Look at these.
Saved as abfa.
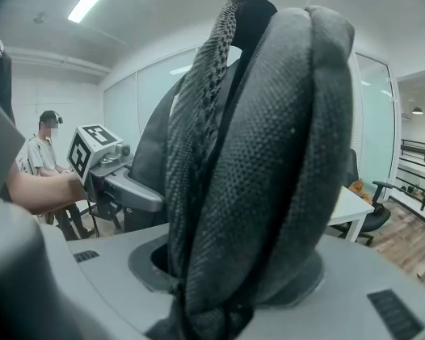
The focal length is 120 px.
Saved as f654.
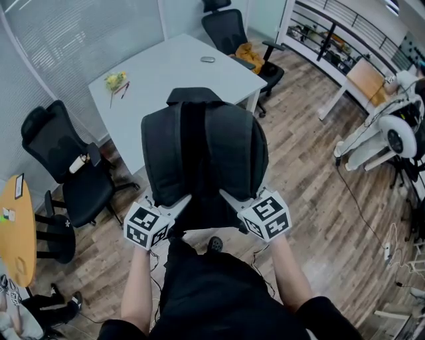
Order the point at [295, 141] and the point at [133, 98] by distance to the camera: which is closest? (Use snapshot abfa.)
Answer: The point at [295, 141].
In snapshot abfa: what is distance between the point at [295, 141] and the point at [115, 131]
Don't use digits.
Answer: Eight feet.
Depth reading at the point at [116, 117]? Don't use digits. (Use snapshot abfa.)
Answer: Six feet.
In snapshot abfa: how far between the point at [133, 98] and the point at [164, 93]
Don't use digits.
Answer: Two feet.
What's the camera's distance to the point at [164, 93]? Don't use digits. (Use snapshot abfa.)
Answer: Five feet.
